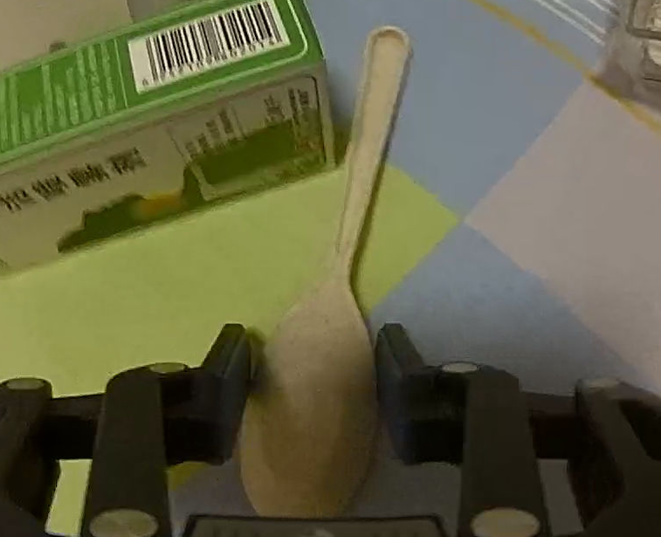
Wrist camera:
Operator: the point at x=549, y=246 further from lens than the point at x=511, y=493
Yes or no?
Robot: Yes
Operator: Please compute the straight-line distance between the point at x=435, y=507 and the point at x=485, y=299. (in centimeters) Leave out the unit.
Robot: 5.9
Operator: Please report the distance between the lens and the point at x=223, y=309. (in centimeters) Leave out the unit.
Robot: 18.2
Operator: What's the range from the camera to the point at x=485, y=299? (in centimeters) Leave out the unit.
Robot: 17.9
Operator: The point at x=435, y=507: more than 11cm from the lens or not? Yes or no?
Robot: Yes
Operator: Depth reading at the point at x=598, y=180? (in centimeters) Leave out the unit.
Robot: 18.8
